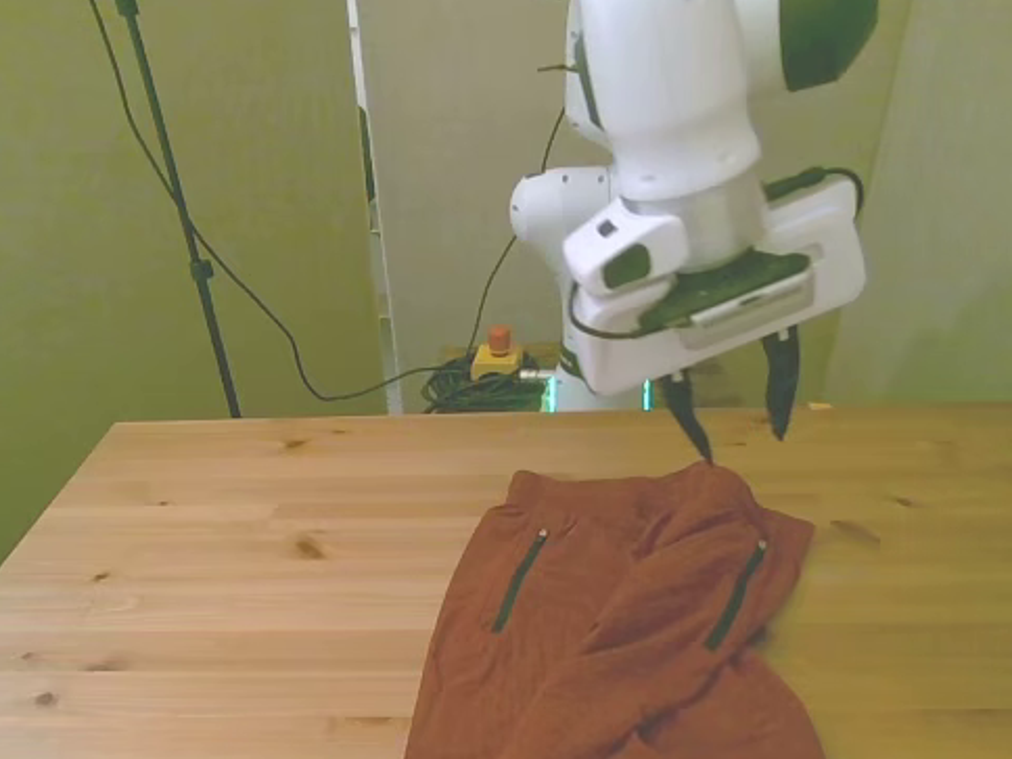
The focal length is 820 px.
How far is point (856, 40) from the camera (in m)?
0.49
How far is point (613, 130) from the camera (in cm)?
46.7
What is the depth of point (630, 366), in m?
0.56
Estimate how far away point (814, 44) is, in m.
0.49
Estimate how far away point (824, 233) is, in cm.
51.9
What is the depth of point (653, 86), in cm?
44.0
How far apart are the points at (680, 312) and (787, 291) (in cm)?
7.1
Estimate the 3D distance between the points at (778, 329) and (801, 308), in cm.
1.9
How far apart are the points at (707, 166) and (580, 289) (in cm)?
10.0
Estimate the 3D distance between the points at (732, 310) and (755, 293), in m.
0.02
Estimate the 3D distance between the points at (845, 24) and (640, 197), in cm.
15.6
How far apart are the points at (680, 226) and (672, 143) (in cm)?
4.7
